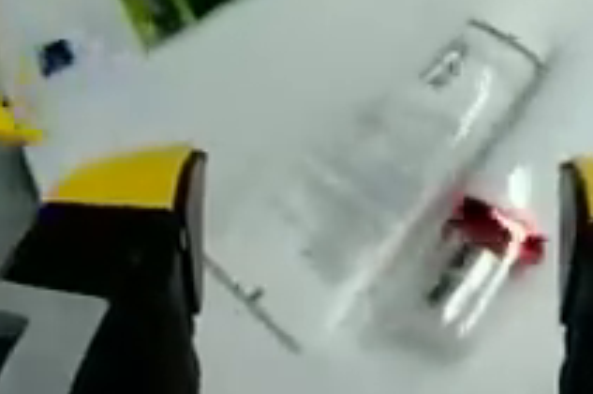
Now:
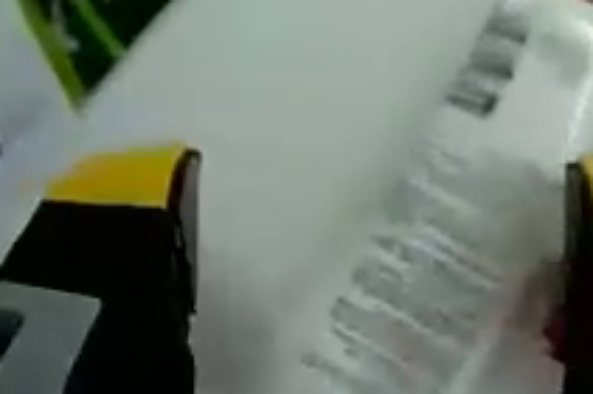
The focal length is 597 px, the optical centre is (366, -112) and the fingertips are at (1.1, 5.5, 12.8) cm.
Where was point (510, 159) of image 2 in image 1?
[444, 117]
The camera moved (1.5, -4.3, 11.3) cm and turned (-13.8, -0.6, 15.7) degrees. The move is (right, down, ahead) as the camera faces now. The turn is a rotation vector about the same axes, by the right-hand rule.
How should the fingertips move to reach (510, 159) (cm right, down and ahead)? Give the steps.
Match in image 1: (444, 117)
Lens distortion: significant, but it mostly cancels in the depth
Corrected for the turn = (444, 117) rotated by (13.8, 0.6, -15.7) degrees = (483, -63)
Shift in y = -63 − 159 = -222 px
Pixels from centre = -63 − (-112) = 49 px
Depth = (focal length × move down − pixels from centre × move ahead) / shift = (597 × (-4.3) − 49 × 11.3) / (-222) = (-2567.1 − 553.7) / (-222) = -3120.8 / (-222) = 14.1 cm
Right of the camera ≈ 3.7 cm
Down from the camera ≈ 7.0 cm
From the fingertips = (right, down, depth) − fingertips = (3.7, 7.0, 14.1) − (1.1, 5.5, 12.8) = (2.6, 1.5, 1.3) cm
If I closed now, would that point be between the fingertips? maybe
